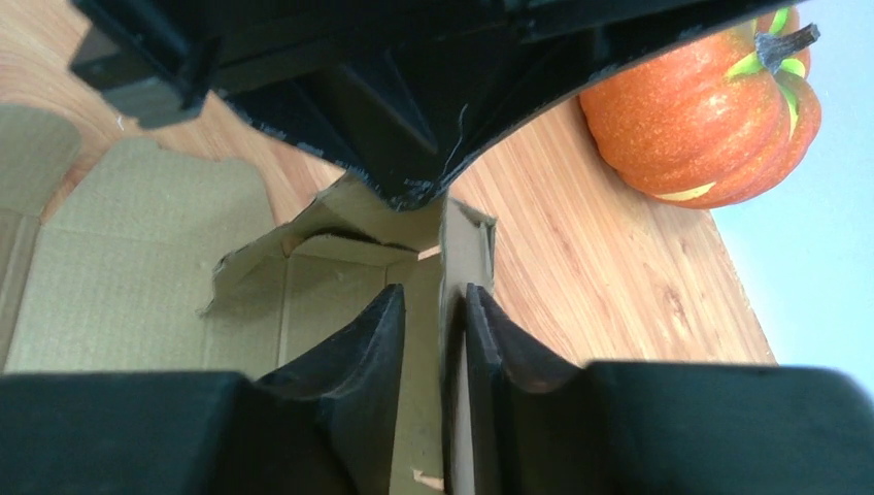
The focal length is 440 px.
[INFO] end effector to the box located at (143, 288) axial: 2.7cm
[INFO] the box lateral displacement from the jaws: Left 12.1cm
